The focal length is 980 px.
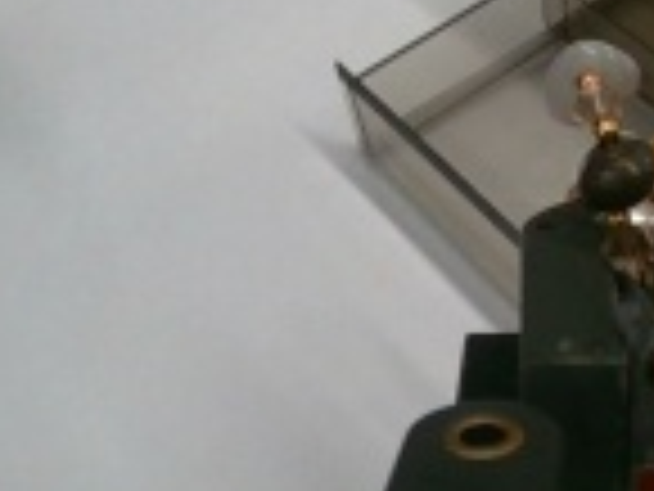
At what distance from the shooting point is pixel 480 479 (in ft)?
0.222

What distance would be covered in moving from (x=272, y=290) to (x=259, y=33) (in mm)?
91

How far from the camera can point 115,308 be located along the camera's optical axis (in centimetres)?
24.2

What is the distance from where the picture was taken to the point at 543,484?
0.066m

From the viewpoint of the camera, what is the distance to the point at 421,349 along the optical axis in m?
0.218

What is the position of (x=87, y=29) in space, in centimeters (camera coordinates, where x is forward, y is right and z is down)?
(30.6, -6.7, -6.3)

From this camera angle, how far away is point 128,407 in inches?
8.86

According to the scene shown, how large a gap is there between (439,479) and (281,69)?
223 millimetres

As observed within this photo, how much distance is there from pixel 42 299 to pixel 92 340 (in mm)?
19

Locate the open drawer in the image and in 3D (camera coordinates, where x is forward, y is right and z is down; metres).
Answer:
[466, 123], at (0.250, 0.036, -0.031)

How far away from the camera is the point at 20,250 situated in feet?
0.848

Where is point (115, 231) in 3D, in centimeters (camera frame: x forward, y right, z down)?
(25.6, -4.9, -0.3)

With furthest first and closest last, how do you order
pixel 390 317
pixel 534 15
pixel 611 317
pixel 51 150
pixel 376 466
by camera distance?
pixel 51 150 → pixel 534 15 → pixel 390 317 → pixel 376 466 → pixel 611 317

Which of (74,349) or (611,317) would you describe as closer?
(611,317)

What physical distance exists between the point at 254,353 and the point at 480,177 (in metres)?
0.068

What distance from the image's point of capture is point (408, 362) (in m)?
0.216

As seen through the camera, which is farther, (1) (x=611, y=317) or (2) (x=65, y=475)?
(2) (x=65, y=475)

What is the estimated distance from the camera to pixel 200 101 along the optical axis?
0.913ft
